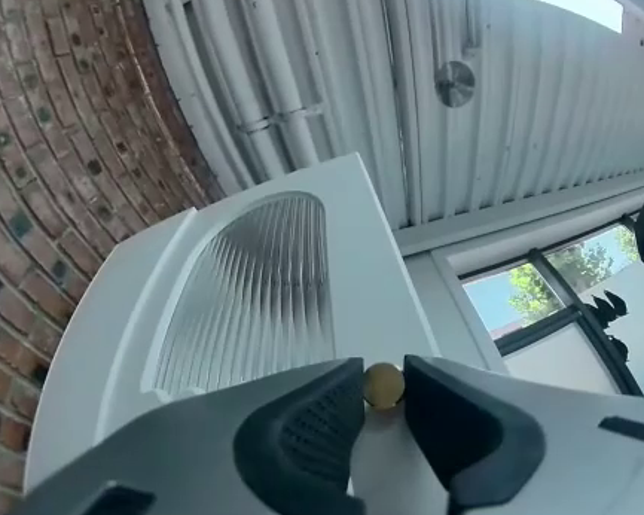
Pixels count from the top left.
- Tell me how far into the scene point column 368, row 162 sits, measured from the camera. I need it in centimetres. Number only.
= 137.8
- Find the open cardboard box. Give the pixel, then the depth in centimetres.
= can't see any open cardboard box
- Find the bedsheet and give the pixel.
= not in the image
- If I drew a straight line from the small brass knob located at column 384, row 389 to point column 570, row 185, how long would it be in centimetres? Number only.
= 280.9
- What's the camera's distance to point column 432, row 140 in centimetres? Number only.
= 123.0
